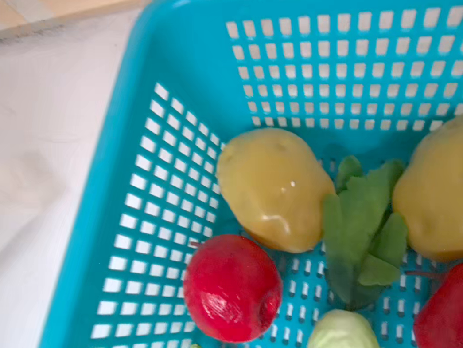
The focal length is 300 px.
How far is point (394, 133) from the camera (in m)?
0.21
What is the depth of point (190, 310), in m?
0.17
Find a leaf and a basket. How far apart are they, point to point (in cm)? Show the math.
Leaf: pixel (379, 274), depth ≈ 18.2 cm
Basket: pixel (346, 52), depth ≈ 17.3 cm
Gap across the image ≈ 12.4 cm
Depth gap = 18.2 - 17.3 = 0.9 cm
Total distance = √(gap across the image² + depth gap²) = √(12.4² + 0.9²) = 12.4 cm
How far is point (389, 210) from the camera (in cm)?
19.3
